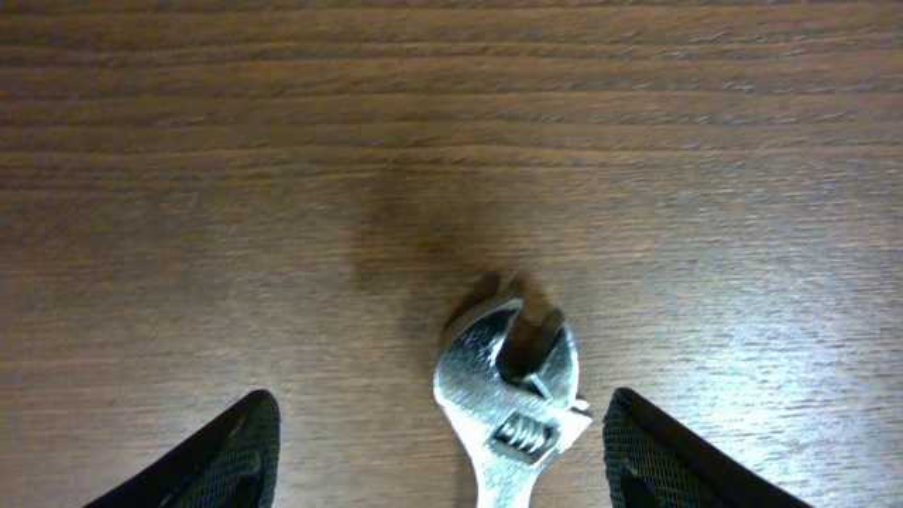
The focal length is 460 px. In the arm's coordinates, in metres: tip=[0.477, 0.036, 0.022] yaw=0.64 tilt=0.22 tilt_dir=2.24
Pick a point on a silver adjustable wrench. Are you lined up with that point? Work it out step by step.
Silver adjustable wrench: at (518, 418)
Where the gripper would land: (449, 371)
Gap right in the image: about 0.018 m
Gap up in the image: about -0.013 m
Image right, in the arm's axes = (cos(yaw), sin(yaw)) = (cos(0.64), sin(0.64)) = (0.802, 0.597)
Image up, in the arm's axes = (-sin(yaw), cos(yaw)) = (-0.597, 0.802)
Move = gap right * image right + gap up * image up = 0.018 * (0.802, 0.597) + (-0.013) * (-0.597, 0.802) = (0.022, 0.000) m
New position = tip + move = (0.477, 0.036) + (0.022, 0.000) = (0.499, 0.036) m
Length of the move = sqrt(0.022^2 + 0.000^2) = 0.022 m
Lined up (within 0.02 m)? 0.022 >= 0.02, so no
